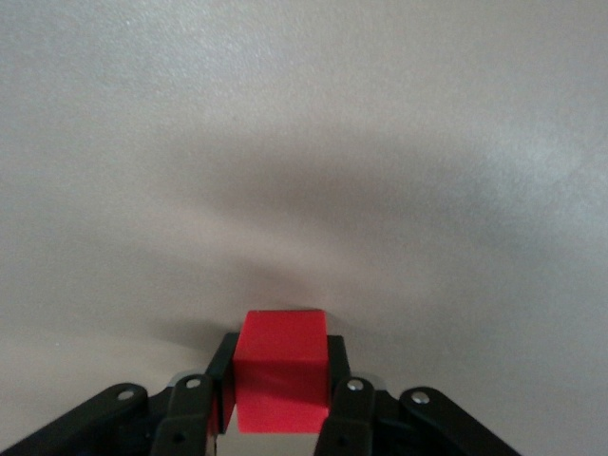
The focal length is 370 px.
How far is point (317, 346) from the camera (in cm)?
14.0
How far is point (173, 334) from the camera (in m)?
0.17
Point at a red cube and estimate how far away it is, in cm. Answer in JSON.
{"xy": [279, 360], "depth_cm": 13.2}
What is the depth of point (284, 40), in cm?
13.3
